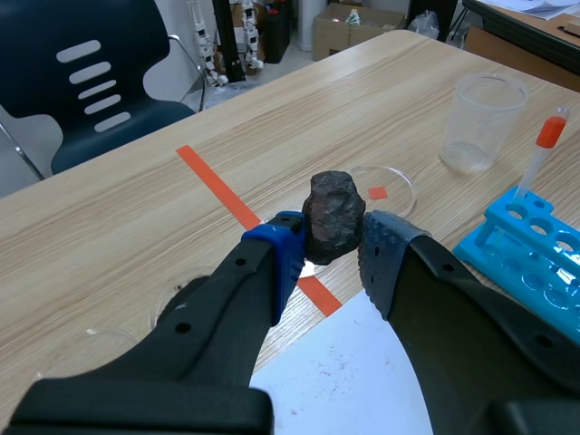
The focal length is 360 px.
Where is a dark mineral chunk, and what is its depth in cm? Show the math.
Position in the image: (333, 208)
Edges: (306, 217), (362, 217)
Apparent span = 362 - 306 = 56 px
Real span: about 2.3 cm
Distance = focal length * real span / apparent span = 360 * 2.3 / 56 = 14.8 cm
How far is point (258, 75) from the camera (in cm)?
210.6
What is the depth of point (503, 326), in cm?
7.4
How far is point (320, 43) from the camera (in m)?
2.077
